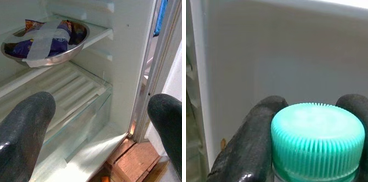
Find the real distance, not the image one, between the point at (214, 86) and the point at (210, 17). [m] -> approx. 0.056 metres
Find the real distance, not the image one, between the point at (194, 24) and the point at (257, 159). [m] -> approx. 0.121 metres
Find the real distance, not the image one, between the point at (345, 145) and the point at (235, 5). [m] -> approx. 0.131 metres
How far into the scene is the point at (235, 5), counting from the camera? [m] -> approx. 0.156 metres
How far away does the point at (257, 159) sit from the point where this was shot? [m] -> approx. 0.059 metres
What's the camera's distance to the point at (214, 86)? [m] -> approx. 0.184 metres
